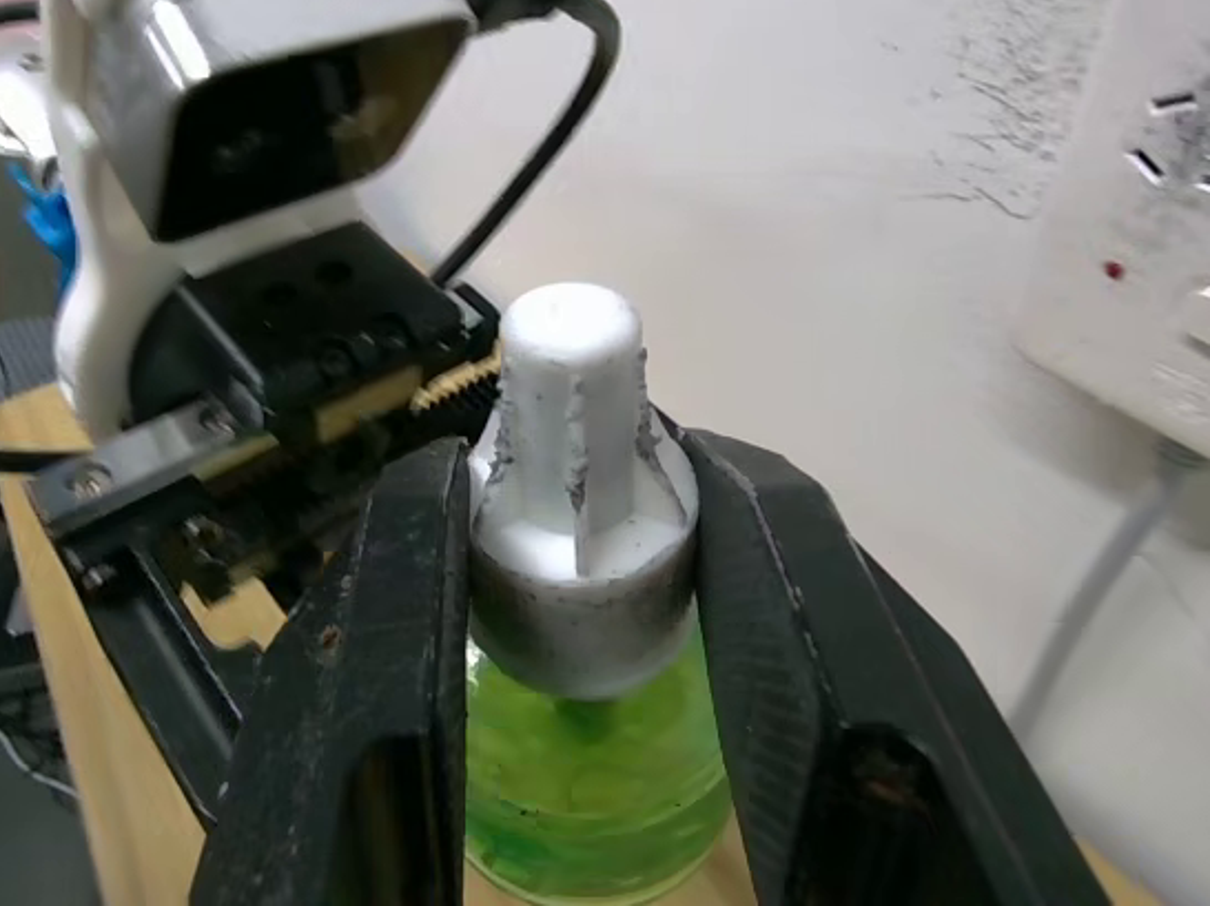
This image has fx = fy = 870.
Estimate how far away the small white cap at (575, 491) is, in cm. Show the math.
Actual size ≈ 2.3 cm
Endpoints: (473, 491), (696, 491)
Size in pixels = 696 − 473 = 223 px
Distance from the camera = focal length × actual size / size in pixels = 870 × 2.3 / 223 = 9.0 cm
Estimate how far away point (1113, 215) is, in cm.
19.8
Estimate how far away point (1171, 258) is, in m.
0.192
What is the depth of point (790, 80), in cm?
29.4
